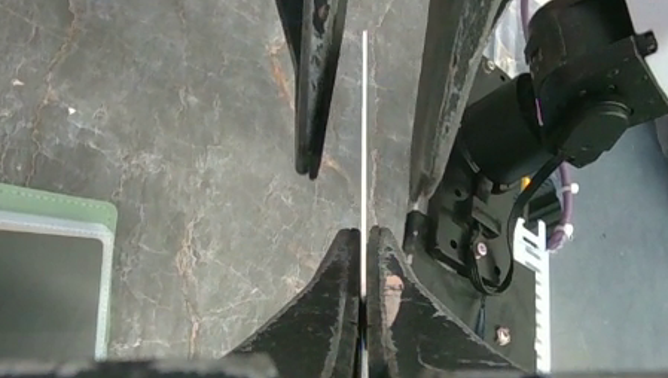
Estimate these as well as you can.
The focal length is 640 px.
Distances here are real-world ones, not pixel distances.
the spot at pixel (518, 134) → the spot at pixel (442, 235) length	81 mm
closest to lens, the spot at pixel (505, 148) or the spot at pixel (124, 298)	The spot at pixel (124, 298)
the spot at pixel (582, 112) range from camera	352 mm
